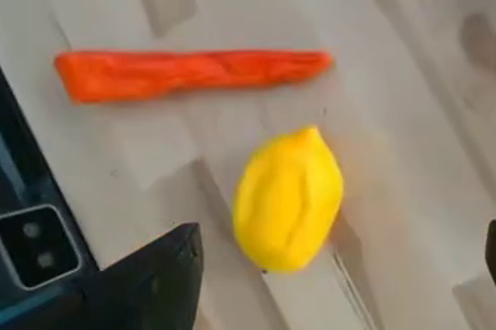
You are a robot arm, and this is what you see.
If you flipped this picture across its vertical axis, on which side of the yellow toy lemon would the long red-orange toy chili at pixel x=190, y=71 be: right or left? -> right
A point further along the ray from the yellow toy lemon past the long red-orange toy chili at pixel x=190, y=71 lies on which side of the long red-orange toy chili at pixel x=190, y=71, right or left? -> left
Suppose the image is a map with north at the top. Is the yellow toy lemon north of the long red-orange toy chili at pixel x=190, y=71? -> no
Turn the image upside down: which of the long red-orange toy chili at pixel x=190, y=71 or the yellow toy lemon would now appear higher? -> the yellow toy lemon
